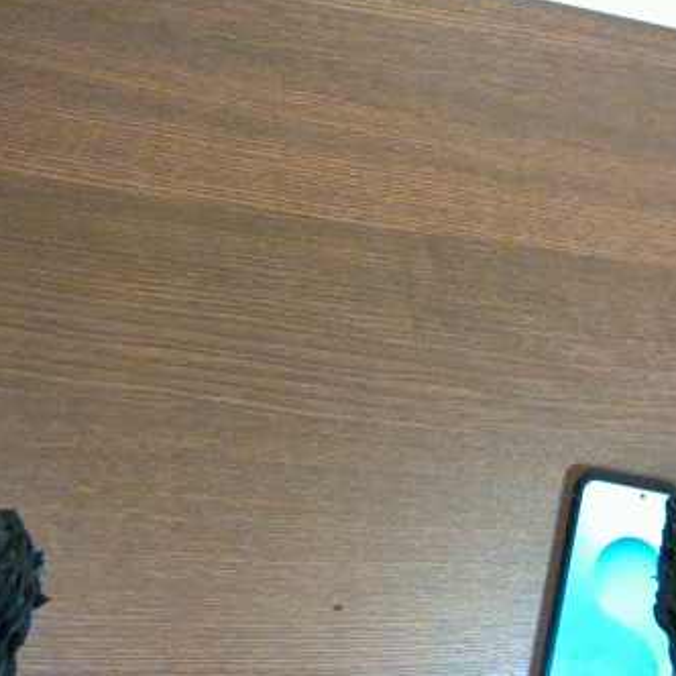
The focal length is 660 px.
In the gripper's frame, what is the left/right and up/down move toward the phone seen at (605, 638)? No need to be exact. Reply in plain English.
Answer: To line the gripper up with the phone seen at (605, 638) in its own frame, it should move 5 in to the right and 10 in down.
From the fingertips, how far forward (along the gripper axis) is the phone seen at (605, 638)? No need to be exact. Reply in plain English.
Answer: The gripper's remaining advance to be level with the phone seen at (605, 638) is 7 in.
